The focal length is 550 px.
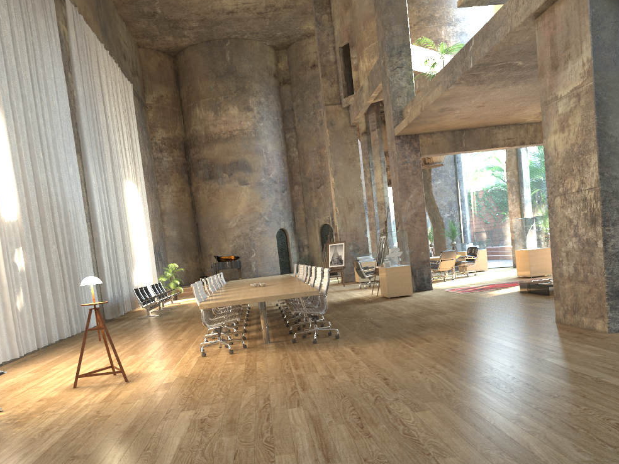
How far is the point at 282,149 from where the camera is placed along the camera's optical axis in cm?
2842

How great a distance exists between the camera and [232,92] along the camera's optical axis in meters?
27.1

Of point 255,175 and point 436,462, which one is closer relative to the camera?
point 436,462

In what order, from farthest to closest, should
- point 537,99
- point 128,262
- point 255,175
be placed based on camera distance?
1. point 255,175
2. point 128,262
3. point 537,99

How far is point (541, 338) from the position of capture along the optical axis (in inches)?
246

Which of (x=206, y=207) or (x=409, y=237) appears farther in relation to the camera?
(x=206, y=207)

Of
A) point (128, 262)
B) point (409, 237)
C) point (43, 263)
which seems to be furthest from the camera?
point (128, 262)

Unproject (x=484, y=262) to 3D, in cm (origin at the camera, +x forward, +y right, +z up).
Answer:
(1855, 587, -103)

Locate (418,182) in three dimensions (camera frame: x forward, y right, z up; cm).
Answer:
(1391, 267, 121)

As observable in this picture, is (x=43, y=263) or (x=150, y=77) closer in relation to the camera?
(x=43, y=263)

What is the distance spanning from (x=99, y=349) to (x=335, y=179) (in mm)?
12830

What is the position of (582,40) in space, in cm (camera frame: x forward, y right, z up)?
(640, 299, 207)

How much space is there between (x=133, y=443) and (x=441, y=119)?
1039 centimetres

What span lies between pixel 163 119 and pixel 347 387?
2450cm

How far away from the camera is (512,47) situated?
8321 mm

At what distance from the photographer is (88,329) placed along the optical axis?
648cm

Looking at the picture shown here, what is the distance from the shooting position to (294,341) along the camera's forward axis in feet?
25.8

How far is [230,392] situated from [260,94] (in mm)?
23795

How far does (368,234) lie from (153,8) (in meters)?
13.4

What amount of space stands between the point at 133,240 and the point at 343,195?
302 inches

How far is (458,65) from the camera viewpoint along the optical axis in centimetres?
1020

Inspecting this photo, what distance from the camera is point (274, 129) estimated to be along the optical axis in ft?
92.0

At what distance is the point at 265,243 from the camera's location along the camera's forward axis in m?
27.0
